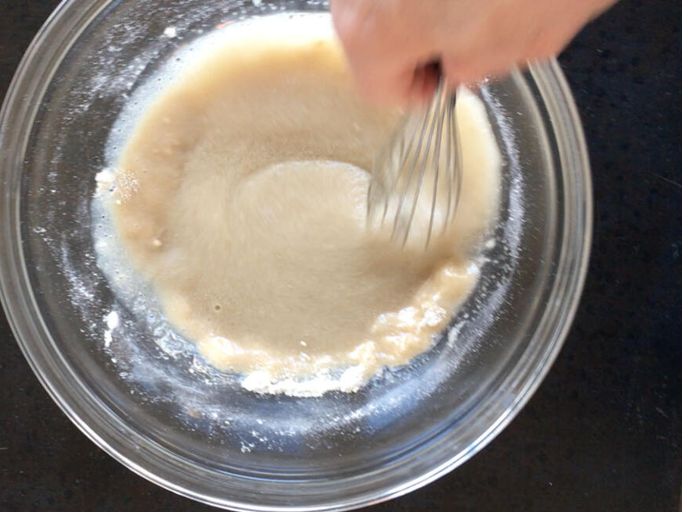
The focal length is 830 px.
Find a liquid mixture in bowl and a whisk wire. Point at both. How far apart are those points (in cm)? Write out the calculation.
Liquid mixture in bowl: at (289, 218), depth: about 35.5 cm
Whisk wire: at (415, 169), depth: about 34.7 cm
Difference in the image plane: about 5.6 cm
Depth difference = 35.5 - 34.7 = 0.8 cm
Distance = sqrt(difference in the image plane^2 + depth difference^2) = sqrt(5.6^2 + 0.8^2) = 5.7 cm
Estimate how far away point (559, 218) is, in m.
0.331
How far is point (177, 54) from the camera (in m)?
0.352
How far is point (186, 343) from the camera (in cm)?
35.3
